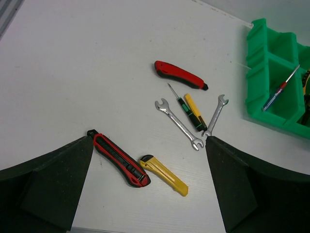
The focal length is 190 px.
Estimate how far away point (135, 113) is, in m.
0.427
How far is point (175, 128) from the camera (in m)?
0.446
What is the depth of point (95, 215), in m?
0.341
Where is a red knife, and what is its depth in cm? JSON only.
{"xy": [179, 75], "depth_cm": 47.1}
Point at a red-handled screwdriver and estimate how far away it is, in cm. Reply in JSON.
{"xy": [279, 88], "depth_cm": 53.2}
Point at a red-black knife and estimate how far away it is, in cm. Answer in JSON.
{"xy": [121, 160], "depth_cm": 36.7}
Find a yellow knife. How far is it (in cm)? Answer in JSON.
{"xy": [164, 175], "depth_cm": 39.2}
